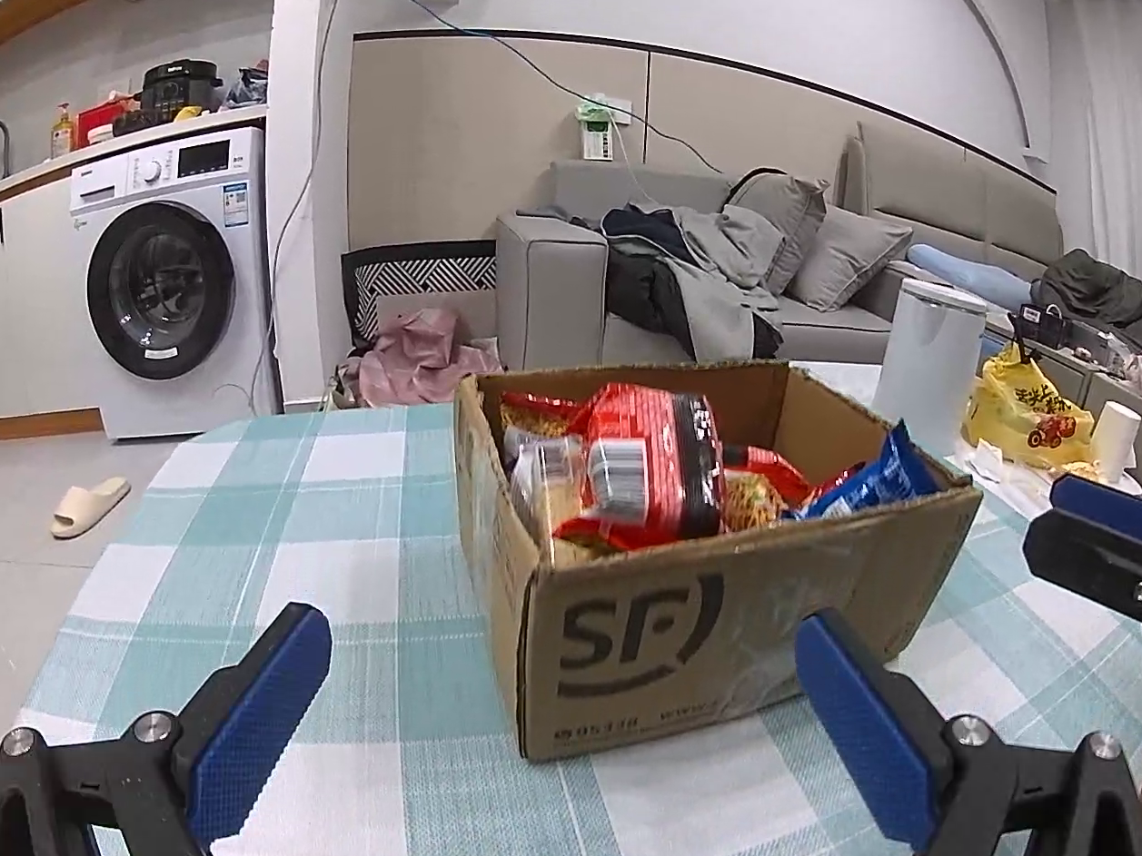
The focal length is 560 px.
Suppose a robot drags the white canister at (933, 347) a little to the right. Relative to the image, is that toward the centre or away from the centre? away from the centre
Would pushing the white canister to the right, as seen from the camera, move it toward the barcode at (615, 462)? no
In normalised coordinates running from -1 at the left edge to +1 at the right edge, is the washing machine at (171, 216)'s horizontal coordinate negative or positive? negative
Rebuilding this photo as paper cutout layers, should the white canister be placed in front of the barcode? no
